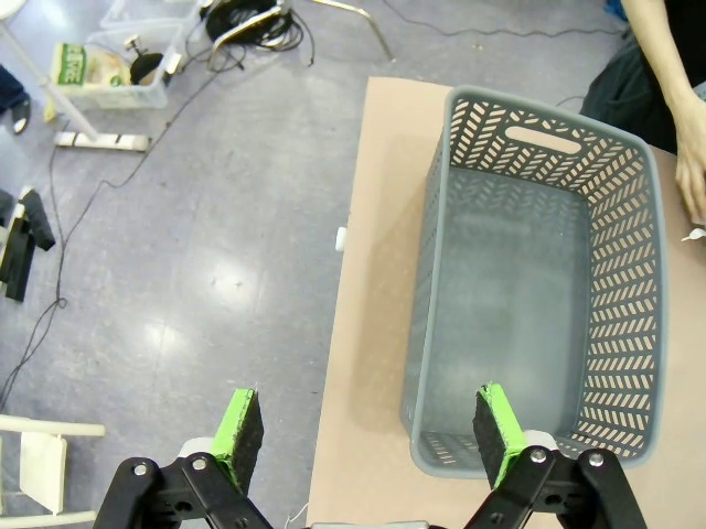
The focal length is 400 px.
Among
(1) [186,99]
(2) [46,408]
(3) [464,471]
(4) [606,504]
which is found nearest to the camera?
(4) [606,504]

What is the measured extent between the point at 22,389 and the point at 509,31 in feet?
8.593

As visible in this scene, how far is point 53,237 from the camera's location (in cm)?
125.1

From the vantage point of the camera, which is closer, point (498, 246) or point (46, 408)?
point (498, 246)

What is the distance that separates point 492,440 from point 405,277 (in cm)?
28.9

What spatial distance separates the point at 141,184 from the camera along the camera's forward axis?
1312mm

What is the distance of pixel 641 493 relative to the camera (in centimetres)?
34.3

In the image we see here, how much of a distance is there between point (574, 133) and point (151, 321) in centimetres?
128.2

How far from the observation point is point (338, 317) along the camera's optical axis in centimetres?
38.1

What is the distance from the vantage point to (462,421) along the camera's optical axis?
362 mm

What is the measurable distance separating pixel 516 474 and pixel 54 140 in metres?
1.947

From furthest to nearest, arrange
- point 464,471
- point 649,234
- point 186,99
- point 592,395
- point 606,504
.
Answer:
point 186,99 → point 592,395 → point 649,234 → point 464,471 → point 606,504

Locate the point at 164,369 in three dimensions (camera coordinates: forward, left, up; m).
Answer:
(1.173, 0.614, -0.332)

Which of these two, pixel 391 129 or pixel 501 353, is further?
pixel 391 129

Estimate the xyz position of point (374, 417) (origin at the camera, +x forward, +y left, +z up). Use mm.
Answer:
(363, -19, -142)

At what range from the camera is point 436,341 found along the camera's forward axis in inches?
14.89

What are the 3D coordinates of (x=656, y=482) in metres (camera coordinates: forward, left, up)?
(0.345, -0.385, -0.273)

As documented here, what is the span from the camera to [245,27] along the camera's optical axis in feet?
4.527

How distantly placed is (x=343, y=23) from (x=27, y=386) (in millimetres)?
1983

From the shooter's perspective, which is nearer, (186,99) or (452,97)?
(452,97)

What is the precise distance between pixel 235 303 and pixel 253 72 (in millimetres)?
918

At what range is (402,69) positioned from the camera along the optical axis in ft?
4.800

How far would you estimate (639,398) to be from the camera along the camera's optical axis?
0.914 feet
